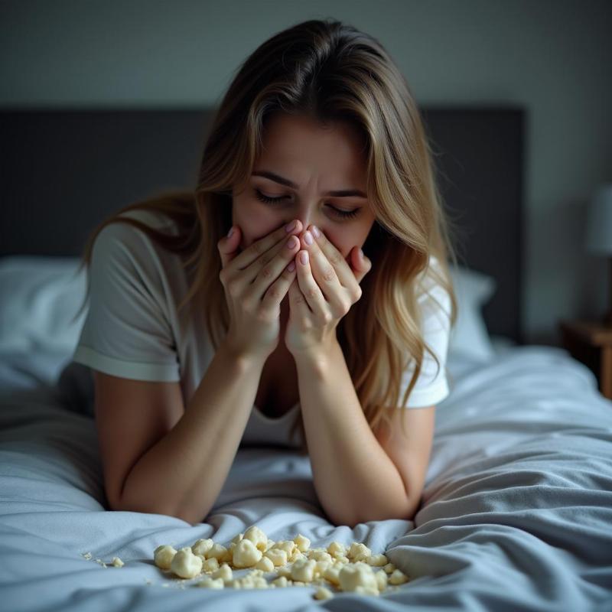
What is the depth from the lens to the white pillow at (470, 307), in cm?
251.4
